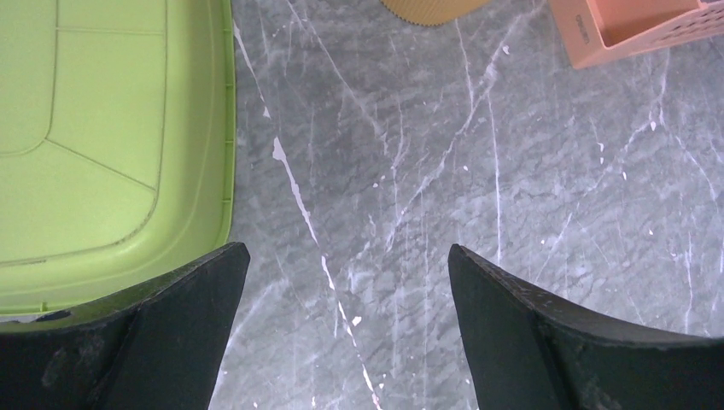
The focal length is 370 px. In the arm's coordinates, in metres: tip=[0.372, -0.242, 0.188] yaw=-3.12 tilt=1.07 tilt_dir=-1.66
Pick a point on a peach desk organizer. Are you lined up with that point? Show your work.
Peach desk organizer: at (611, 29)
Spot straight below the gripper: (312, 261)
Error right in the picture ≈ 0.324 m
Error up in the picture ≈ 0.264 m
Picture right, in the arm's axes = (cos(yaw), sin(yaw)) = (cos(-3.12), sin(-3.12)) = (-1.000, -0.022)
Picture up, in the arm's axes = (-sin(yaw), cos(yaw)) = (0.022, -1.000)
Move = error right × picture right + error up × picture up = 0.324 × (-1.000, -0.022) + 0.264 × (0.022, -1.000) = (-0.318, -0.271) m
Target = tip + move = (0.372, -0.242) + (-0.318, -0.271) = (0.054, -0.513) m
Distance to move = √((-0.318)² + (-0.271)²) = 0.418 m
Lined up (within 0.02 m)? 0.418 ≥ 0.02, so no
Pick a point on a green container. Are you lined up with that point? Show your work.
Green container: at (119, 94)
Spot straight below the gripper: (312, 261)
Error right in the picture ≈ -0.134 m
Error up in the picture ≈ 0.101 m
Picture right, in the arm's axes = (cos(yaw), sin(yaw)) = (cos(-3.12), sin(-3.12)) = (-1.000, -0.022)
Picture up, in the arm's axes = (-sin(yaw), cos(yaw)) = (0.022, -1.000)
Move = error right × picture right + error up × picture up = -0.134 × (-1.000, -0.022) + 0.101 × (0.022, -1.000) = (0.136, -0.098) m
Target = tip + move = (0.372, -0.242) + (0.136, -0.098) = (0.508, -0.340) m
Distance to move = √(0.136² + (-0.098)²) = 0.168 m
Lined up (within 0.02 m)? 0.168 ≥ 0.02, so no
